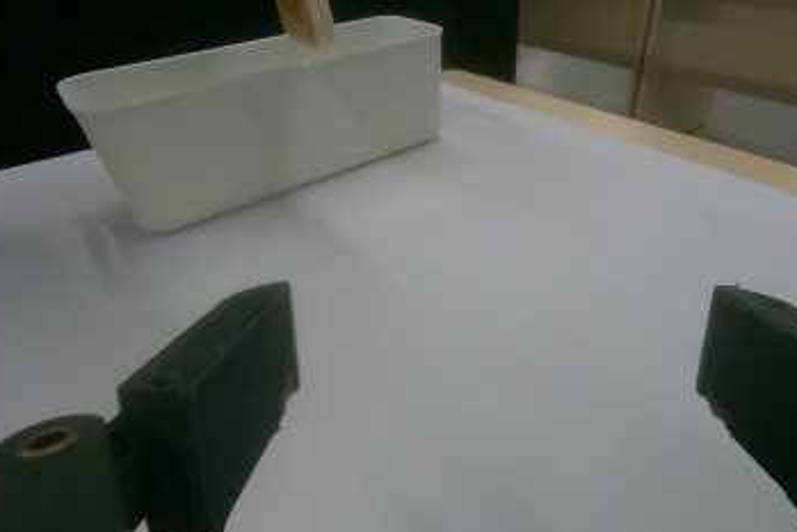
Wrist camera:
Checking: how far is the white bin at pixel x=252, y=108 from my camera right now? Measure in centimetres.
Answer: Roughly 34.4 centimetres.
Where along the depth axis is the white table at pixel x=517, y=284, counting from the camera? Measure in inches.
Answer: Close to 11.6 inches.
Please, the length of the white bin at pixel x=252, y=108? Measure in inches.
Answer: It comes to about 10.2 inches.
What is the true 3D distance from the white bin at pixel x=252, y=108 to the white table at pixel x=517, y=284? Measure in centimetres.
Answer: I get 22.0 centimetres.
